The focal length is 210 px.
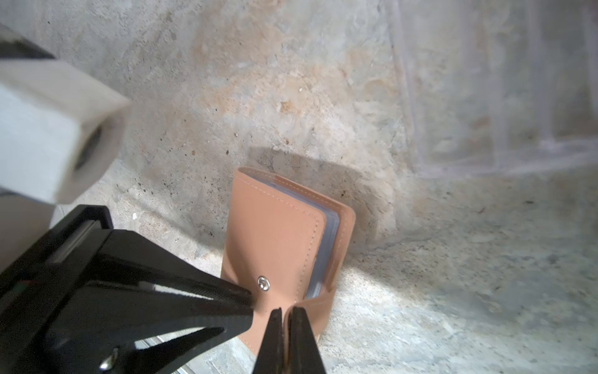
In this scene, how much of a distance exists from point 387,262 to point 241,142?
117 mm

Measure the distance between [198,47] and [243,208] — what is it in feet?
0.391

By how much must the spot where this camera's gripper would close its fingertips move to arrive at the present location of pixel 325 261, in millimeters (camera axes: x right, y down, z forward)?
(21, -21, 17)

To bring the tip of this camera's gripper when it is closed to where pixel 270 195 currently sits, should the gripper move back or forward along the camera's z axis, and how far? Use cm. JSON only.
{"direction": "forward", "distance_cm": 1.7}

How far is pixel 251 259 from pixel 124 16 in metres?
0.227

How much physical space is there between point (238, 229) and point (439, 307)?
116 millimetres

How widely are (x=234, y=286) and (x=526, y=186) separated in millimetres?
150

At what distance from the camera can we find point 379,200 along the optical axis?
0.113 metres

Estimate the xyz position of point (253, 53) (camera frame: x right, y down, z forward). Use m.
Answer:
(-0.023, -0.088, 0.133)

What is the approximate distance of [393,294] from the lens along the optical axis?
0.385ft

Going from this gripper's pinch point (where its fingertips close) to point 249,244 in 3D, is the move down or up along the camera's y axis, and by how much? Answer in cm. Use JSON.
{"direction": "up", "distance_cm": 2.7}

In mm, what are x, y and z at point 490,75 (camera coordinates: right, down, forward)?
(82, -48, 86)

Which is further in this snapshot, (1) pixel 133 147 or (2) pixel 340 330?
(1) pixel 133 147

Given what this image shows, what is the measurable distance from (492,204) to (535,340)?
0.196 ft

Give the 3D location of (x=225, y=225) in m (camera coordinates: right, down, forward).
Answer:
(-0.050, 0.017, 0.167)

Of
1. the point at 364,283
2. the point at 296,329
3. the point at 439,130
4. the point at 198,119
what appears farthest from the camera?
the point at 198,119

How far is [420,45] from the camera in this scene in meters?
0.094

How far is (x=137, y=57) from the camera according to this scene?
0.606ft

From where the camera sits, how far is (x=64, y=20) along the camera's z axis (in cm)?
22.8

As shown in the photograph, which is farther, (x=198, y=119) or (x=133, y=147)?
(x=133, y=147)

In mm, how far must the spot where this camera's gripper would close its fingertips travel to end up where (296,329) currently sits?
20

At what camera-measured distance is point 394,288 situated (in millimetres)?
117

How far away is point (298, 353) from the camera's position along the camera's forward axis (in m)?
0.066

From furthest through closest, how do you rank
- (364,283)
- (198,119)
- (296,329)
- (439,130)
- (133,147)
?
(133,147) > (198,119) > (364,283) > (439,130) > (296,329)

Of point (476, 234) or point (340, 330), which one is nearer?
point (476, 234)

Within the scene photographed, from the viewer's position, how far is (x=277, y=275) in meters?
0.117

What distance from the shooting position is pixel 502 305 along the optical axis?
0.316 feet
